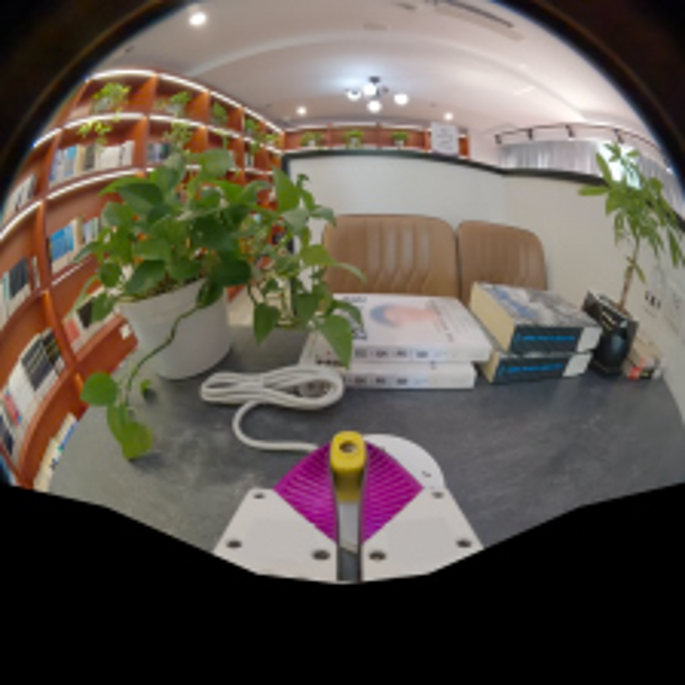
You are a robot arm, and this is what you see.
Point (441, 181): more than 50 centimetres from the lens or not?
Yep
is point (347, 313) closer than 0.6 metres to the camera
Yep
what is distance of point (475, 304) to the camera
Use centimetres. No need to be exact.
Roughly 38 centimetres
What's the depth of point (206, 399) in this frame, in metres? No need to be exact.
Roughly 0.28 metres
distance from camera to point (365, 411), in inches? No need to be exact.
Roughly 11 inches
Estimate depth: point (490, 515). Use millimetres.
Roughly 161 millimetres
